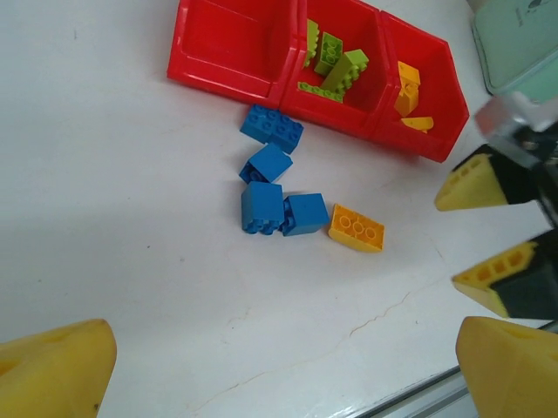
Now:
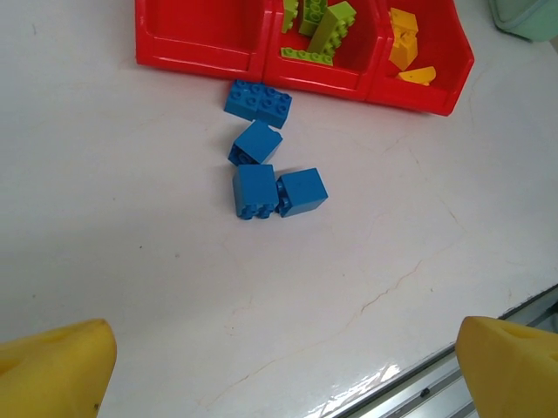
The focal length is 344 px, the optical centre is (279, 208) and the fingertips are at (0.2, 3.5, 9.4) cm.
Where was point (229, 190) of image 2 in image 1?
[238, 204]
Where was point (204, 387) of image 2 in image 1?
[194, 392]
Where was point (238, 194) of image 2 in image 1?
[246, 209]
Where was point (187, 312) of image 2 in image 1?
[185, 316]
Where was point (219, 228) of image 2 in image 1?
[225, 239]
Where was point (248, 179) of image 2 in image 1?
[257, 195]
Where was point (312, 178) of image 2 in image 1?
[317, 202]
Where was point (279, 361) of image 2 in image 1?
[268, 374]
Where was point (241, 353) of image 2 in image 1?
[232, 362]
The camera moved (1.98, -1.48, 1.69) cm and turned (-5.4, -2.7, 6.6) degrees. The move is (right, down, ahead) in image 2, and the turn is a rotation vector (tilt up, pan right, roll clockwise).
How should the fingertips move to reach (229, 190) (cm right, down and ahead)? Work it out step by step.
Same point in image 1: (238, 204)
Lens distortion: small
With the camera's turn undone = (238, 204) rotated by (5.4, 2.7, -6.6) degrees = (252, 175)
Shift in x = 252 − 229 = 23 px
Pixels from centre = 252 − 279 = -27 px
Depth = (focal length × move right − pixels from centre × move ahead) ÷ shift = (344 × 1.98 − (-27) × 1.69) ÷ 23 = (681.12 − (-45.63)) ÷ 23 = 726.75 ÷ 23 = 31.6 cm
Right of the camera = (x − centre x) × depth ÷ focal length = (229 − 279) × 31.6 ÷ 344 = -4.6 cm
Down from the camera = (y − centre y) × depth ÷ focal length = (190 − 208) × 31.6 ÷ 344 = -1.7 cm
Offset = (right, down, depth) − fingertips = (-4.6, -1.7, 31.6) − (0.2, 3.5, 9.4) = (-4.8, -5.2, 22.2) cm
Between the fingers? no
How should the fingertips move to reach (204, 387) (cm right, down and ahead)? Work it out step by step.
Same point in image 1: (194, 392)
Lens distortion: small
With the camera's turn undone = (194, 392) rotated by (5.4, 2.7, -6.6) degrees = (233, 358)
Shift in x = 233 − 204 = 29 px
Pixels from centre = 233 − 279 = -46 px
Depth = (focal length × move right − pixels from centre × move ahead) ÷ shift = (344 × 1.98 − (-46) × 1.69) ÷ 29 = (681.12 − (-77.74)) ÷ 29 = 758.86 ÷ 29 = 26.2 cm
Right of the camera ≈ -5.8 cm
Down from the camera ≈ 13.8 cm
Offset = (right, down, depth) − fingertips = (-5.8, 13.8, 26.2) − (0.2, 3.5, 9.4) = (-6.0, 10.3, 16.8) cm
Between the fingers? no
